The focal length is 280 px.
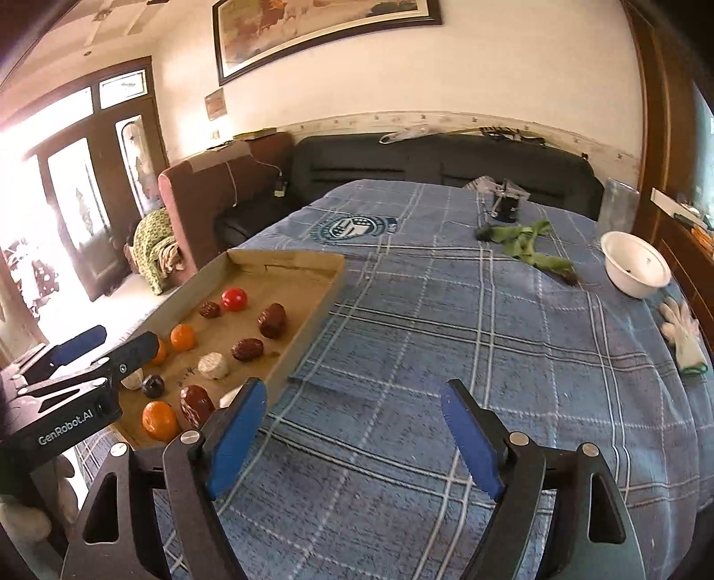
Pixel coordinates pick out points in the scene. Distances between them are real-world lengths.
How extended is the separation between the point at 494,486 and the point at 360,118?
185.1 cm

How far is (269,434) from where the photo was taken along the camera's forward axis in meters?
0.196

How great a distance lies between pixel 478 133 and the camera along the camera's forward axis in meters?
1.119

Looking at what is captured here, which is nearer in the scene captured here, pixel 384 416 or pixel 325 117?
pixel 384 416

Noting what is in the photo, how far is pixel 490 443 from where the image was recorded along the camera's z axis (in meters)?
0.069

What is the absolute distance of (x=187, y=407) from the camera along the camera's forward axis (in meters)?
0.183

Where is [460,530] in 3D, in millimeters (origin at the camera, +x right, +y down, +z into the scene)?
(69, 143, 123)

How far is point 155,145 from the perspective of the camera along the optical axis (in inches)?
87.29

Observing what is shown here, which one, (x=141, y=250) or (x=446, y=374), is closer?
(x=446, y=374)

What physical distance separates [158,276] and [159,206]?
1538 millimetres

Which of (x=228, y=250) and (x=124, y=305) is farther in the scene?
(x=124, y=305)

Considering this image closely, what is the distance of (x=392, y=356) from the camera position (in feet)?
0.831

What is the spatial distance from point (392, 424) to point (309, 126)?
1.997 m

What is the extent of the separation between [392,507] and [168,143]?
3808 millimetres

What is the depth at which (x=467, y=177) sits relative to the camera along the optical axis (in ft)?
3.713

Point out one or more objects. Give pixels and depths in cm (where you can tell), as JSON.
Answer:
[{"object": "white glove", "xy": [683, 335]}, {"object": "black sofa", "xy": [446, 165], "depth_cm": 115.9}, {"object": "shallow cardboard tray", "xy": [308, 321], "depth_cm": 24.7}, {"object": "white bowl", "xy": [636, 270]}]

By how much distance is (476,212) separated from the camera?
1.665 ft

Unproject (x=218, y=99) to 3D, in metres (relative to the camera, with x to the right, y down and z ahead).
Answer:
(-1.230, -1.906, 1.737)
